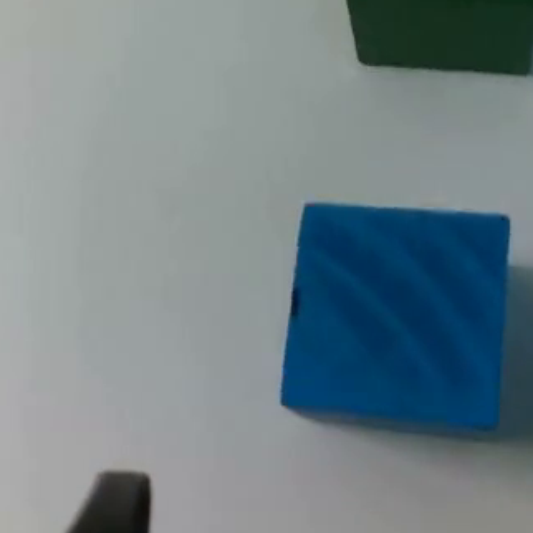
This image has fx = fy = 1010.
1. Would a 0.061 meters slot accommodate the blue cube widthwise?
Yes.
2. So how far away from us is the blue cube in this picture?
0.235 meters.
